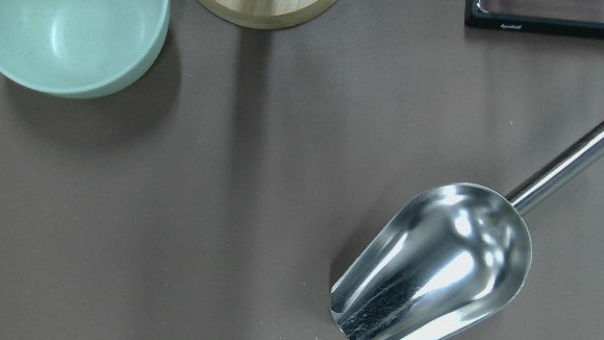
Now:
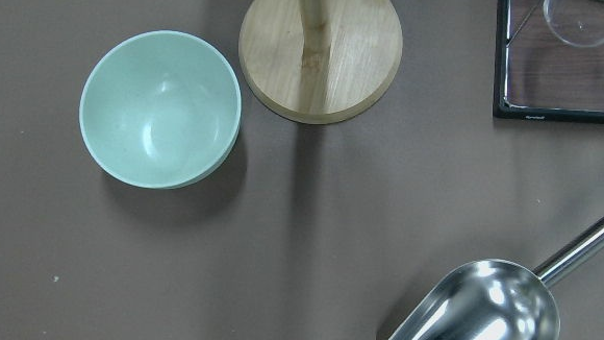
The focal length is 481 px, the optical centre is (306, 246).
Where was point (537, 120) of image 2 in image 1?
[513, 30]
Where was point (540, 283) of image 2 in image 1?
[513, 209]
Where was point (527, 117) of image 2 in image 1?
[502, 26]
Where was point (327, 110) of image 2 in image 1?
[275, 11]
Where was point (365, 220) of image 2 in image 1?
[318, 143]
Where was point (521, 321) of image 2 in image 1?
[489, 254]
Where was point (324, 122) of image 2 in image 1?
[272, 27]
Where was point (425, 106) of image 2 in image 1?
[388, 11]
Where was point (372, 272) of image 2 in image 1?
[325, 202]
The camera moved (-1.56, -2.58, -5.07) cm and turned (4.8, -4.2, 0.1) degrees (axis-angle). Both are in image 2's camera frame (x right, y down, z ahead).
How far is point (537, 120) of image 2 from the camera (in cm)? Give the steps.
Match in image 1: (513, 30)
Lens distortion: small
With the camera's turn undone = (513, 30) rotated by (-4.8, 4.2, -0.1) degrees = (548, 70)
Disparity in y = 70 - 120 = -50 px
Pixels from centre = 70 - 246 = -176 px
Depth = (focal length · move down - pixels from centre · move ahead) / disparity = (481 · (-2.58) - (-176) · (-5.07)) / (-50) = (-1240.98 - 892.32) / (-50) = -2133.3 / (-50) = 42.7 cm
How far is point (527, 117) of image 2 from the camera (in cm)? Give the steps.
Match in image 1: (502, 26)
Lens distortion: small
With the camera's turn undone = (502, 26) rotated by (-4.8, 4.2, -0.1) degrees = (536, 66)
Disparity in y = 66 - 117 = -51 px
Pixels from centre = 66 - 246 = -180 px
Depth = (focal length · move down - pixels from centre · move ahead) / disparity = (481 · (-2.58) - (-180) · (-5.07)) / (-51) = (-1240.98 - 912.6) / (-51) = -2153.58 / (-51) = 42.2 cm
